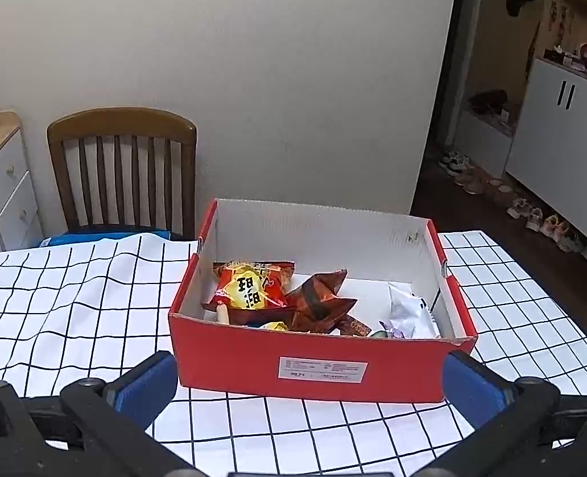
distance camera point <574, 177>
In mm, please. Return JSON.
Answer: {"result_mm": 1977}
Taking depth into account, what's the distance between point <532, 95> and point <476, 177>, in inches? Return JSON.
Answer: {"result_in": 27.2}
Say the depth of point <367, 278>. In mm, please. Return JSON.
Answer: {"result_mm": 581}
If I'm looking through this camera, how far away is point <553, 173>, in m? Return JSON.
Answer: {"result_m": 2.131}
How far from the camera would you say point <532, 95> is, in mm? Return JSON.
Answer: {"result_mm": 2202}
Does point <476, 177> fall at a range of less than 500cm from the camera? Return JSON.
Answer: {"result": true}
